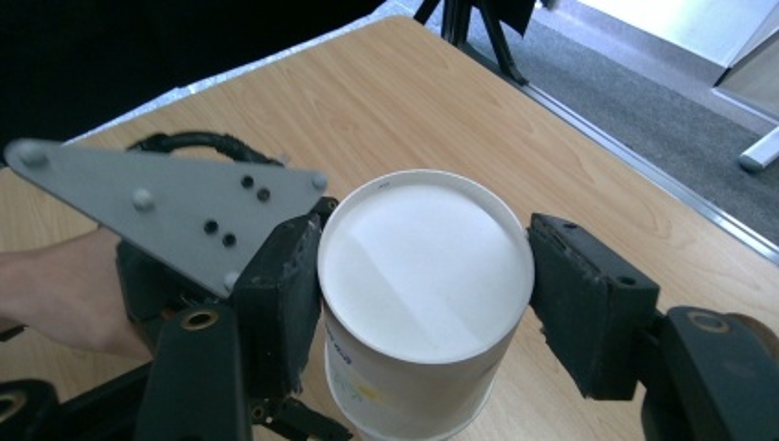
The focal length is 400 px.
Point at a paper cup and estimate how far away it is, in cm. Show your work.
Pixel: (425, 256)
Endpoints: (326, 305), (526, 305)
Span in the image = 526 - 326 = 200 px
Actual span ≈ 4.6 cm
Distance from the camera = focal length × actual span / span in the image = 400 × 4.6 / 200 = 9.2 cm
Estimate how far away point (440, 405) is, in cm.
10.3
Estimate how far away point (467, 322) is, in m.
0.09
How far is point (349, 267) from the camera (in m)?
0.10
